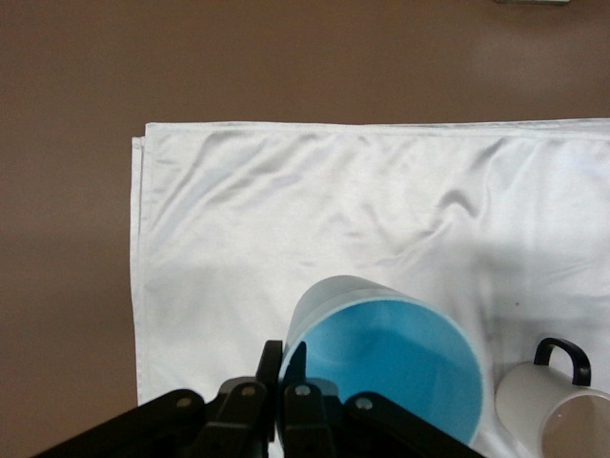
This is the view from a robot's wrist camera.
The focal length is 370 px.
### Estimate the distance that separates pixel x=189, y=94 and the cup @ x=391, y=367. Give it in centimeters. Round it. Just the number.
36

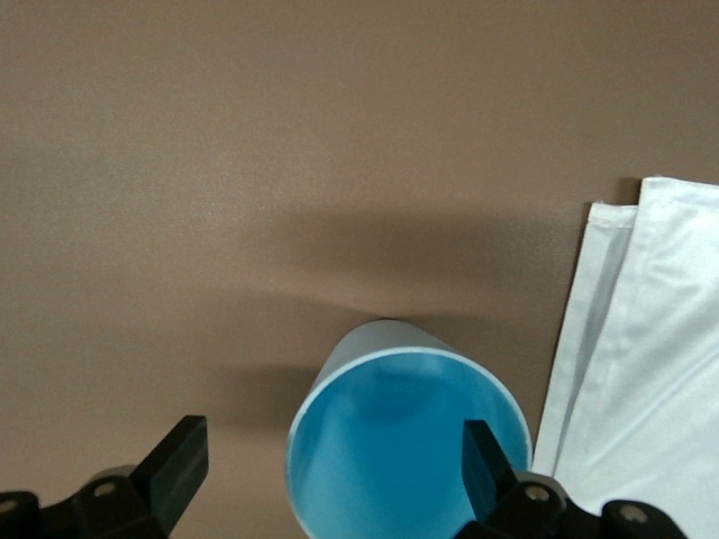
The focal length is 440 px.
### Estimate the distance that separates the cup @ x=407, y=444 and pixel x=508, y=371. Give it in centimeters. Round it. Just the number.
6

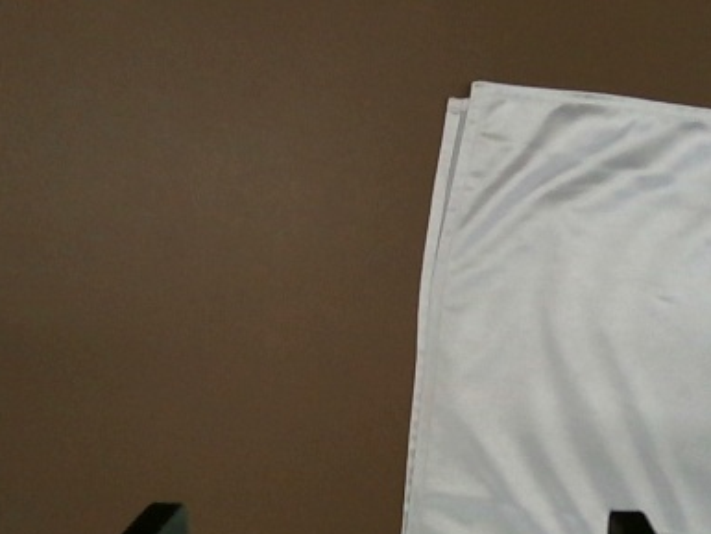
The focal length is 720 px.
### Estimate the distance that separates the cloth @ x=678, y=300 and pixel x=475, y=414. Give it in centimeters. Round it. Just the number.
19

